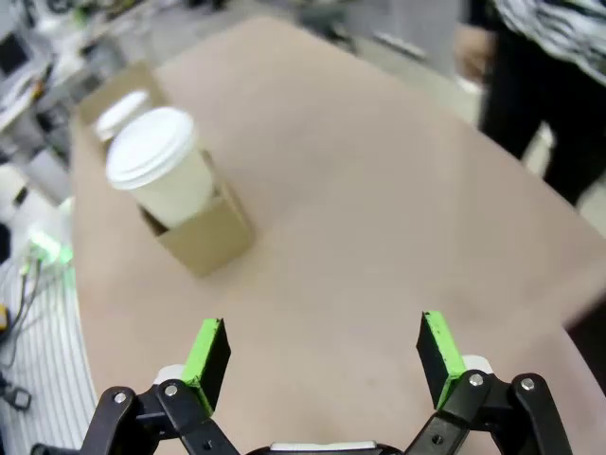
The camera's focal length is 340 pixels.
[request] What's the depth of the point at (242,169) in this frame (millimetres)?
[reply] about 479 mm
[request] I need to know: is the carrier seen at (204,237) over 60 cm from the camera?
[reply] no
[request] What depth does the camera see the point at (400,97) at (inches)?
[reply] about 19.1 in
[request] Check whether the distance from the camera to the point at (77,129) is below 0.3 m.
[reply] no
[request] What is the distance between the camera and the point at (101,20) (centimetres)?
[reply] about 157.1 cm
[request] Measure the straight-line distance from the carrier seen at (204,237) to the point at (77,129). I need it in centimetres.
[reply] about 69.9 cm
